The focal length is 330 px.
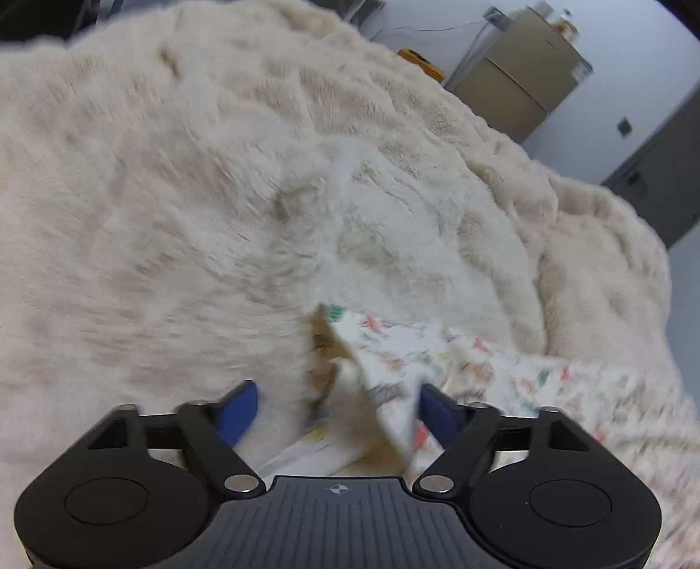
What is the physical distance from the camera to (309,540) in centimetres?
4.6

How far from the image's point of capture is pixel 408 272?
0.251 metres

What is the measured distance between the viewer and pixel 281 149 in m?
0.220

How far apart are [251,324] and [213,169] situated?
96 millimetres

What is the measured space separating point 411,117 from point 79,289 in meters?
0.529

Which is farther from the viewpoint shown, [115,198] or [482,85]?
[482,85]

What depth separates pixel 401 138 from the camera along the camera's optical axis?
0.385 m

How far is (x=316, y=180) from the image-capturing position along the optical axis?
223 millimetres

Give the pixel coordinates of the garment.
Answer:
[394,350]

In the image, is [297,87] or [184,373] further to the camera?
[297,87]

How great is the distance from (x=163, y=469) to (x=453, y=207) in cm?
39.4

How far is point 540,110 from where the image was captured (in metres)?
0.971

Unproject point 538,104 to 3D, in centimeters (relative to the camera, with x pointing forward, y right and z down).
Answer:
(95.6, 81.3, -84.2)

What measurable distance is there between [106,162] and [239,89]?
0.552 ft

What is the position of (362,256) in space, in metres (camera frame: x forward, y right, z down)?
(0.221, 0.016, -0.037)

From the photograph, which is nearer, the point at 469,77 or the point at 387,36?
the point at 469,77

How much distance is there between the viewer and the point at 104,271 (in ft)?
0.419

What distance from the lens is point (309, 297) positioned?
0.193 m
